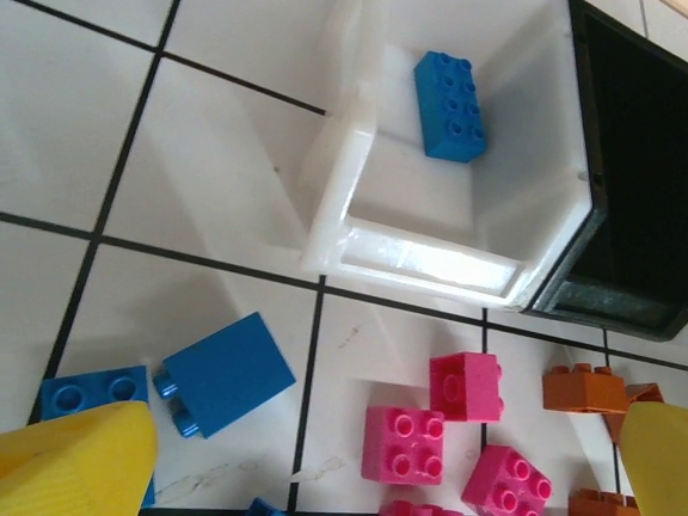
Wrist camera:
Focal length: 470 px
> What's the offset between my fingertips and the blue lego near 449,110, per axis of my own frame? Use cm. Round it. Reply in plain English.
To touch the blue lego near 449,110, the robot must shift its gripper 4 centimeters to the right, 2 centimeters up and 22 centimeters forward.
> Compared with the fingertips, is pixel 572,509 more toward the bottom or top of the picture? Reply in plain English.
Pixel 572,509 is nearer the bottom of the picture than the fingertips.
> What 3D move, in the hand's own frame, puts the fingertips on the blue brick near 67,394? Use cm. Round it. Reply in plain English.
The TCP reaches the blue brick near 67,394 after a tool-frame translation of 11 centimeters to the left, 4 centimeters down and 5 centimeters forward.
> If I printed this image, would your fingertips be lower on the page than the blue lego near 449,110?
Yes.
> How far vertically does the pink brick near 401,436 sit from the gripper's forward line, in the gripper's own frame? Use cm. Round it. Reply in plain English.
To line the gripper up with the pink brick near 401,436 in its own frame, it must move 9 centimeters down.
